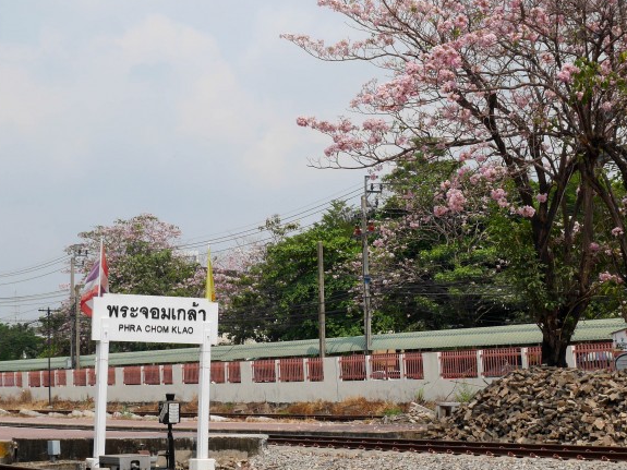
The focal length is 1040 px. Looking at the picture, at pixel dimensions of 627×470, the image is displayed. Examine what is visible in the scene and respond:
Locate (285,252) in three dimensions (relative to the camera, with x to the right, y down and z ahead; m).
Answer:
(-1.67, 1.02, 61.86)

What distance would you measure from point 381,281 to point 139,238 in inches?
1114

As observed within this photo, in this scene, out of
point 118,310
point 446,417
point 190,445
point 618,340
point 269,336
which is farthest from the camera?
point 269,336

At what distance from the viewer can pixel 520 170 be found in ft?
82.7

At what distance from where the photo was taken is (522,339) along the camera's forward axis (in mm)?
38392

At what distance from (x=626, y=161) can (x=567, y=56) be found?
294 cm

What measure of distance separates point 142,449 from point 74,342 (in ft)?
165

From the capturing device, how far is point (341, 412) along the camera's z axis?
3871 centimetres

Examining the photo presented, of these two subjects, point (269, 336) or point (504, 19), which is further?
point (269, 336)

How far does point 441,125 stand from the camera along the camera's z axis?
25445 mm

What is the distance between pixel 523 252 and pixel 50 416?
2431cm

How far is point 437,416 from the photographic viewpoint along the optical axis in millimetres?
26259

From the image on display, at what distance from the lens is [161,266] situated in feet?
247

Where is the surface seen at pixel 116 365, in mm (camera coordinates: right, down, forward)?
(-10868, 7196, 58149)

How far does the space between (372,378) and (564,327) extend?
1511 centimetres

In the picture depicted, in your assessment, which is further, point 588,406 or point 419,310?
point 419,310

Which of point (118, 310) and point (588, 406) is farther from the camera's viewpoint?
point (588, 406)

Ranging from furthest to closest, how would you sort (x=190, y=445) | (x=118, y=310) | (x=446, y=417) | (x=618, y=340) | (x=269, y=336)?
(x=269, y=336) > (x=618, y=340) > (x=446, y=417) > (x=190, y=445) > (x=118, y=310)

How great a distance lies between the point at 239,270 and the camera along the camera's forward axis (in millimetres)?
73353

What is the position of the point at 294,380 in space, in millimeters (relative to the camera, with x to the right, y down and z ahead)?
(-767, 6044, 43893)

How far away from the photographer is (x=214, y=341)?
55.1ft

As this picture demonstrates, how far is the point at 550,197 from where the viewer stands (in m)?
25.7

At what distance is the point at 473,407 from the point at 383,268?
3248 cm
